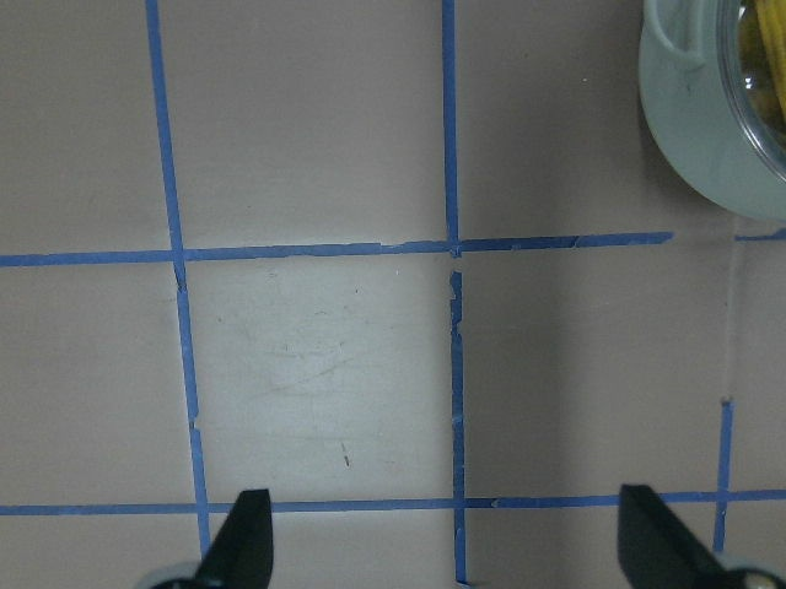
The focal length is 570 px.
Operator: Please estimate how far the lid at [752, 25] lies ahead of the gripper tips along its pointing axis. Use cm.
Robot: 26.0
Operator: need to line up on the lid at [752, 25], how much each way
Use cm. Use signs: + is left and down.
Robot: -23.2, -21.8
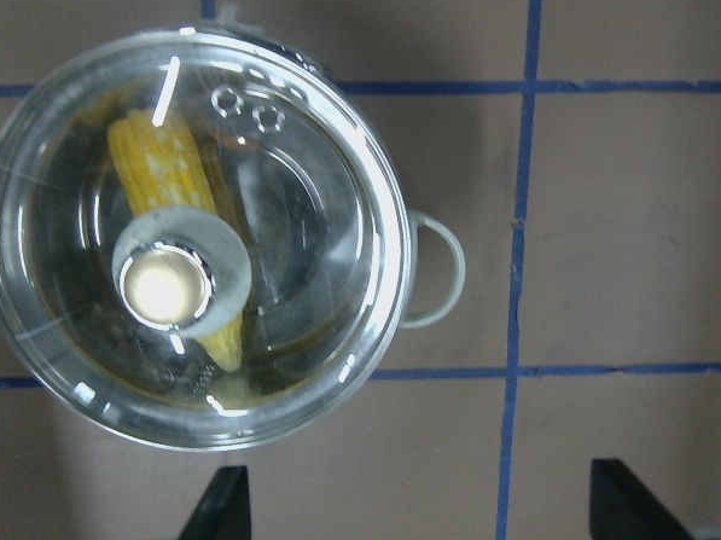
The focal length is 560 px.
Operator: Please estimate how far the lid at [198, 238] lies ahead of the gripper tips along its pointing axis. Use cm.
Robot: 12.3
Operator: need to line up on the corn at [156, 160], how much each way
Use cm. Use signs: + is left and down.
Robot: 14.6, -10.5
